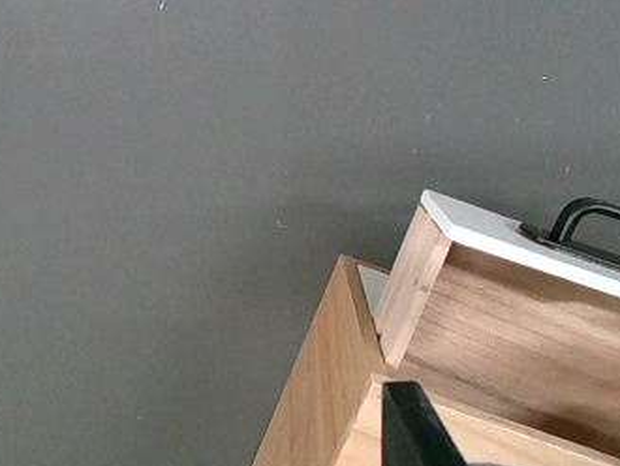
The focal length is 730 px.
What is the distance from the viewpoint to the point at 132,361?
65.3cm

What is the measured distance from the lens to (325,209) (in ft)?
2.015

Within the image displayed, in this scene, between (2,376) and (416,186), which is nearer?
(416,186)

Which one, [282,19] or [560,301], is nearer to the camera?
[560,301]

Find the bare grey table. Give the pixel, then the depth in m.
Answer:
(81,34), 0.556 m

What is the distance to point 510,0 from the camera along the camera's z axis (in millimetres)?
566

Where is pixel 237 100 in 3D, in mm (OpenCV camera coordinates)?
(-59, -107, 580)

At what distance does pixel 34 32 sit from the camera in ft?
1.816

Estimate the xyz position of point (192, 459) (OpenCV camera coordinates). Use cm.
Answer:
(-11.0, 20.8, 68.7)

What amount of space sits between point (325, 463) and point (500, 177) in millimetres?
277

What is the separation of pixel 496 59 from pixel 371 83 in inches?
3.90

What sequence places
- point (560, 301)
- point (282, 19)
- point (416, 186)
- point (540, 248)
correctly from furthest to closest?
point (416, 186) > point (282, 19) > point (560, 301) > point (540, 248)

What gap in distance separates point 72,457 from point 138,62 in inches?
14.79

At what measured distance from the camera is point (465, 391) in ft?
1.718

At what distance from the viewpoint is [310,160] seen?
23.60 inches

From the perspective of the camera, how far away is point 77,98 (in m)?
0.573

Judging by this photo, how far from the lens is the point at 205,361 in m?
0.655

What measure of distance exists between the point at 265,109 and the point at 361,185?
0.101 metres
